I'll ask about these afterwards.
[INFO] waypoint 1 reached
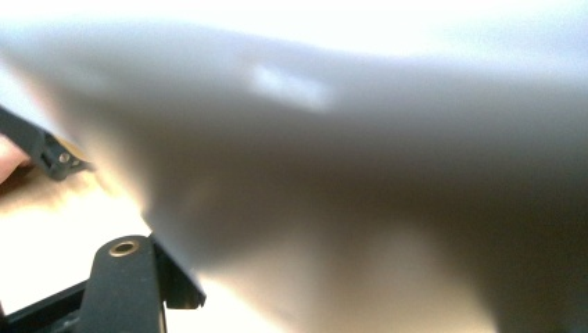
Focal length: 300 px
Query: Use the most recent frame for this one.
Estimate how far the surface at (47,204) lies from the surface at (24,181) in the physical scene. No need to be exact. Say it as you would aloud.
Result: Thirty-five millimetres.
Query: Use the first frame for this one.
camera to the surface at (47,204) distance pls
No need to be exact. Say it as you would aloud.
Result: Two hundred twenty-nine millimetres.
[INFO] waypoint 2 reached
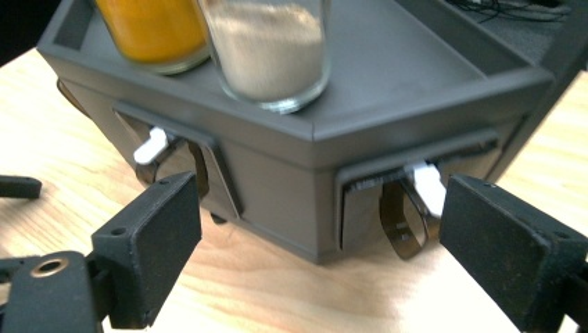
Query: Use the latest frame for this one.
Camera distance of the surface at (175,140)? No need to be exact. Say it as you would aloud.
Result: One hundred sixty-six millimetres.
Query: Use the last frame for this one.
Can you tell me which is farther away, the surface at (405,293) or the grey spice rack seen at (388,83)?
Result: The surface at (405,293).
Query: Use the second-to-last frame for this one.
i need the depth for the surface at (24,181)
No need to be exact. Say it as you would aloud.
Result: Two hundred forty millimetres.
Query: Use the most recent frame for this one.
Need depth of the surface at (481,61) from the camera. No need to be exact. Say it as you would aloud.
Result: One hundred seventy-five millimetres.
